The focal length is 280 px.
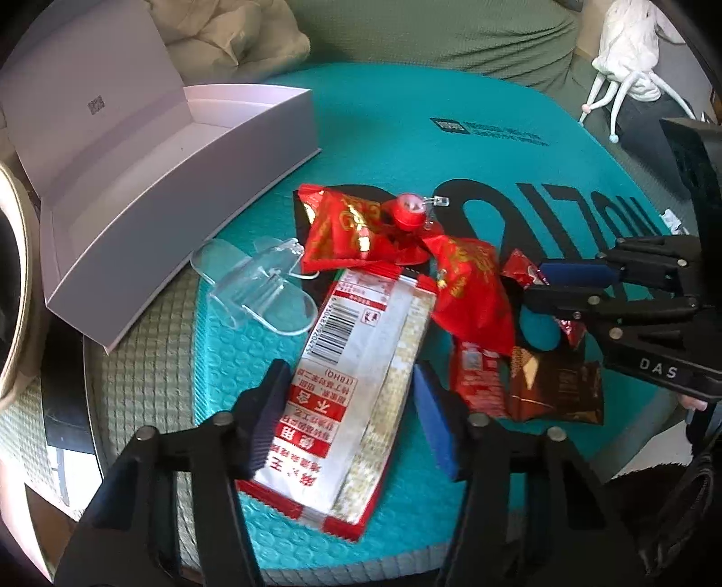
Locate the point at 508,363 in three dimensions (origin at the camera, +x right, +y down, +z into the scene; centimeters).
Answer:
(7.7, 3.5, 12.1)

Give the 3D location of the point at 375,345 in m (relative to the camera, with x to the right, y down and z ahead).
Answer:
(0.009, 0.023, 0.121)

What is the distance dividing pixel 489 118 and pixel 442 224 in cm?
25.5

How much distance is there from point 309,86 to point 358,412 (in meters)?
0.42

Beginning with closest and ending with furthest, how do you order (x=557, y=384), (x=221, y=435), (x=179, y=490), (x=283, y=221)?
(x=221, y=435), (x=179, y=490), (x=557, y=384), (x=283, y=221)

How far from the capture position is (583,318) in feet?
0.31

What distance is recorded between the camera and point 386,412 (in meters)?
0.11

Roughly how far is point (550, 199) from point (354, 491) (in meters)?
0.28

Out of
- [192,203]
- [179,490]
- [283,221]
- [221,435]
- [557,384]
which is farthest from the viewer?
[283,221]

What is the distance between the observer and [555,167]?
243 mm

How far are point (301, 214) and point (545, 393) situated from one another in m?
0.18

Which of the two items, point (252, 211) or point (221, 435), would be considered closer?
point (221, 435)

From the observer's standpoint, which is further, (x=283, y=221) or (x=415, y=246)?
(x=283, y=221)

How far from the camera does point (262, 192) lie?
0.611 feet

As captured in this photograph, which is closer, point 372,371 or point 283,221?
point 372,371

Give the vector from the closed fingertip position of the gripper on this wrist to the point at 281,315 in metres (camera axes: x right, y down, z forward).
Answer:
(-0.036, -0.024, 0.003)

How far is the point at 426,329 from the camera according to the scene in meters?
0.12

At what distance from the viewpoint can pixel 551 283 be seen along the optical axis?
12.6 centimetres

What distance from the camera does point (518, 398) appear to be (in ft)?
0.36

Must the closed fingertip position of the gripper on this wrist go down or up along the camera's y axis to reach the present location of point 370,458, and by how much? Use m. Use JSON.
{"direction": "down", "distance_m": 0.032}

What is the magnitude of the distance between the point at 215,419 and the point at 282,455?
4.0 centimetres

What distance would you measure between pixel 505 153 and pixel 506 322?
220 millimetres

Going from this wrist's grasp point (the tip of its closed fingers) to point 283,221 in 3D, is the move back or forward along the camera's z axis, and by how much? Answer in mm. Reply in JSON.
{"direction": "forward", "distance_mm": 44}

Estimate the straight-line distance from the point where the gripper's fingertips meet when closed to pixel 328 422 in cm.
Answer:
3.2

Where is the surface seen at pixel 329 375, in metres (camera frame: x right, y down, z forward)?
(-0.011, 0.035, 0.115)

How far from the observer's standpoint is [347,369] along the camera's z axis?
11.6 centimetres

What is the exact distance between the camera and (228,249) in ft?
0.45
